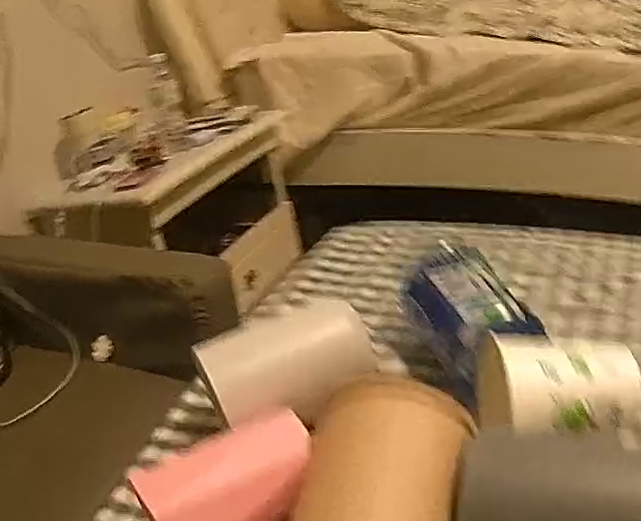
the grey cup near x=572, y=516/point x=247, y=332 farther from lens: point x=247, y=332
point x=141, y=200 camera distance (cm): 106
point x=189, y=50 z distance from camera (cm): 149
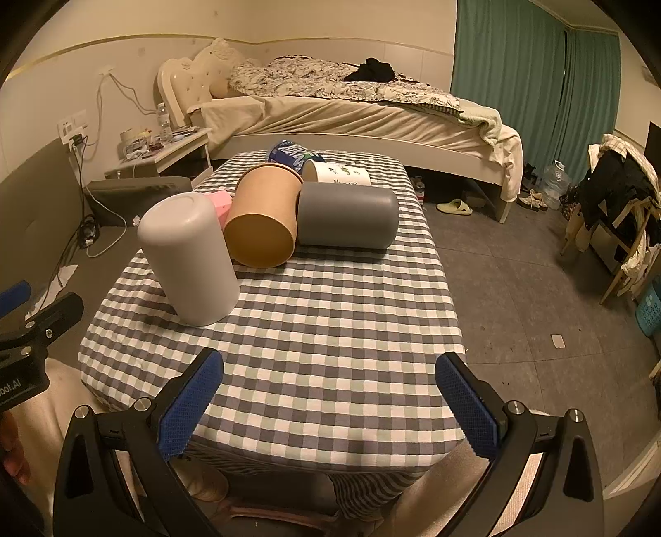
the pale grey cup near x=190, y=260/the tan cup near x=265, y=222 farther from lens: tan cup
the dark grey cup near x=346, y=214 camera distance (cm): 24
the checked table near x=331, y=322 z distance from camera (cm): 22
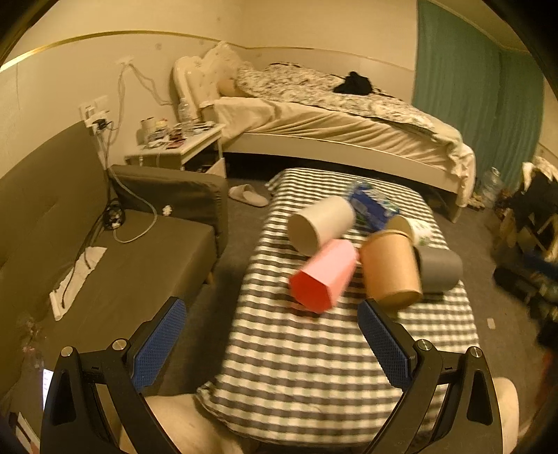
the pink cup near x=326, y=276/point x=151, y=305 farther from lens: point x=151, y=305
point x=178, y=219 camera distance (cm): 72
point x=242, y=66 z distance from camera (cm): 164
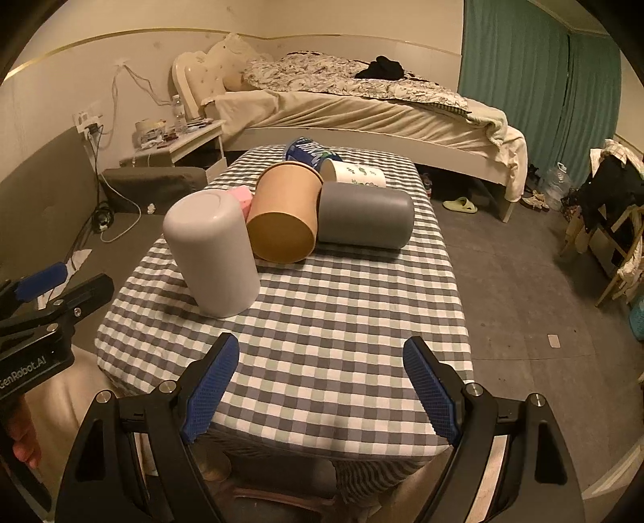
the white patterned cup near x=354, y=173/the dark grey cup near x=364, y=213 farther from lens: white patterned cup
the brown paper cup near x=283, y=211 camera distance (cm): 22
point x=393, y=76 z distance from camera (cm): 137
